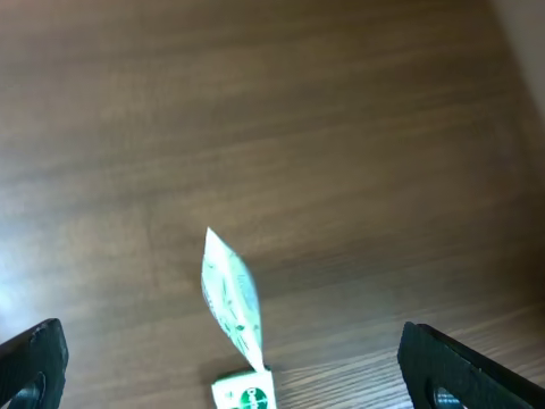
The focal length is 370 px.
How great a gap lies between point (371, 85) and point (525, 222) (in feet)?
0.779

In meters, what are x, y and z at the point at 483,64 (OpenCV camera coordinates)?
(0.262, -0.175, 0.480)

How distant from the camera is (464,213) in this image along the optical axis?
0.440 metres

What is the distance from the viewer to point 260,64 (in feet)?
1.434

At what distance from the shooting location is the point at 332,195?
421 mm

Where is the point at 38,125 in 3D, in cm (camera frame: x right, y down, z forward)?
(-26.0, -8.8, 38.6)

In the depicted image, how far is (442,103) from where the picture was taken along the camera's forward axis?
46.2 cm

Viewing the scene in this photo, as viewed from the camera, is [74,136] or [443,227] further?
[443,227]

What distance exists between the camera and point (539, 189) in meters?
0.459

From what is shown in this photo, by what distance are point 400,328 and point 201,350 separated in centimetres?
21.2

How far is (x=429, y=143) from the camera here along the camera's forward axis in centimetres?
45.0

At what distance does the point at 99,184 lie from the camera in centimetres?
38.5

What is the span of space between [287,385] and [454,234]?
24.9 cm

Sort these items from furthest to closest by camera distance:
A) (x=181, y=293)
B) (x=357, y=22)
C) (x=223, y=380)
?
1. (x=357, y=22)
2. (x=181, y=293)
3. (x=223, y=380)

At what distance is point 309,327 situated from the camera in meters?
0.391

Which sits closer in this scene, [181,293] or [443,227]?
[181,293]

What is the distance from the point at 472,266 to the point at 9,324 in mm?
497

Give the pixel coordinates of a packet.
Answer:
(245,393)
